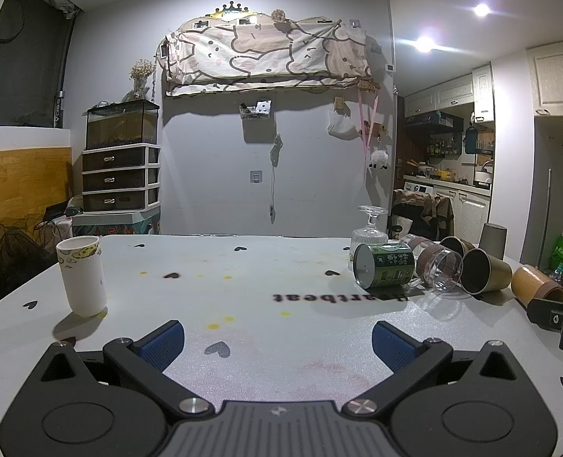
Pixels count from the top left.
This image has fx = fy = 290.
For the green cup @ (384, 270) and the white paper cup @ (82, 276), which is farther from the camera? The green cup.
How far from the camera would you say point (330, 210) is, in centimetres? 133.4 cm.
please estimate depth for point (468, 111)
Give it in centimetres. 217.2 cm.
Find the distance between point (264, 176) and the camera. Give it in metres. 1.294 m.
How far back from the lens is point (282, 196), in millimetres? 1317 mm.
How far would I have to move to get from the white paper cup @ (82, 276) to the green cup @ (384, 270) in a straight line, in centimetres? 42.6 cm.
